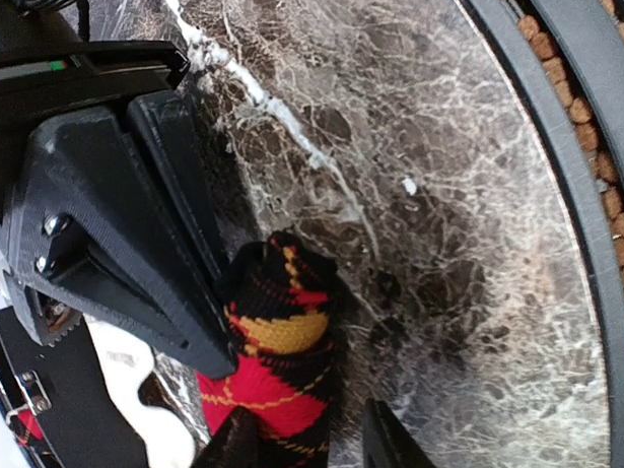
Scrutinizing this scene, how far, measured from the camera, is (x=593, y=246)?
0.255 feet

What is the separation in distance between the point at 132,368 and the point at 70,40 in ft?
0.64

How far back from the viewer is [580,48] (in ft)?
0.22

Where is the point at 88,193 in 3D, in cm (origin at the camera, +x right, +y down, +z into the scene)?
(-4.7, -0.9, 6.3)

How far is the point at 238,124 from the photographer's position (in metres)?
0.13

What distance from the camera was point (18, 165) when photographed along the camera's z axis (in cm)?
5.9

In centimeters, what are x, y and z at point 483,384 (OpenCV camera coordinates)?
(5.8, 5.0, 10.0)

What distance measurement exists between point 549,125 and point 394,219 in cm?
5.6

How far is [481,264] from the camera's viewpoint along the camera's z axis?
95mm

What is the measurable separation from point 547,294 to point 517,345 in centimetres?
1.9

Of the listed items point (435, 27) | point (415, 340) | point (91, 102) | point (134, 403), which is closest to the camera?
point (91, 102)

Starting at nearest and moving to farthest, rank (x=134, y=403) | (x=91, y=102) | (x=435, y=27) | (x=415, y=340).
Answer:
1. (x=91, y=102)
2. (x=435, y=27)
3. (x=415, y=340)
4. (x=134, y=403)

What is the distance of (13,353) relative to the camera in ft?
0.56

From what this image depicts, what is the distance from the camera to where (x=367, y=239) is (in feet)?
0.37

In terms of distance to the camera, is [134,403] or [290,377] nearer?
[290,377]

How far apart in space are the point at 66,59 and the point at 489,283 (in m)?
0.14

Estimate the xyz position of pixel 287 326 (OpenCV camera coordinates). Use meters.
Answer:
(-0.006, 0.023, 0.086)

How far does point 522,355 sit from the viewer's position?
0.305 ft

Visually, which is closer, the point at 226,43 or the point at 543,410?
the point at 543,410

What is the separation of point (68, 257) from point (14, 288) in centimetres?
5.8

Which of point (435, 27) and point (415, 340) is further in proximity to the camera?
point (415, 340)

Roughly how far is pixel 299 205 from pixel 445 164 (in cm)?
5.1

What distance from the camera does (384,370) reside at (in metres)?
0.12
